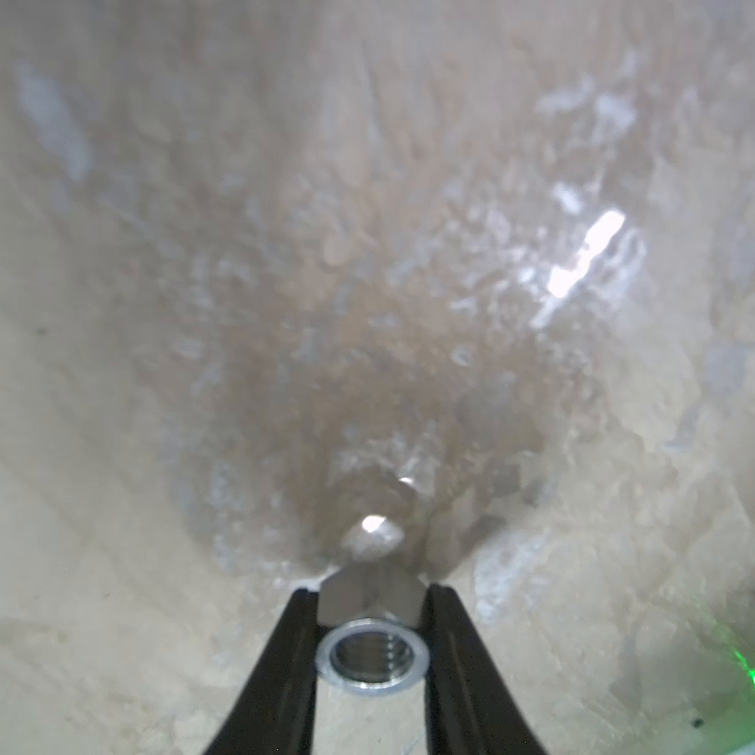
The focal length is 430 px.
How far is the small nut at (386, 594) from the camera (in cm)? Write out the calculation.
Physical size ≈ 2.2 cm
Edge pixels: (320, 593), (425, 595)
Apparent size = √((425 − 320)² + (595 − 593)²) = 105 px
Depth = focal length × physical size / apparent size = 430 × 2.2 / 105 = 9.0 cm
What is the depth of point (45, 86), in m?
0.067
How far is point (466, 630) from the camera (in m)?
0.079
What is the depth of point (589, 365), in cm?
7.9
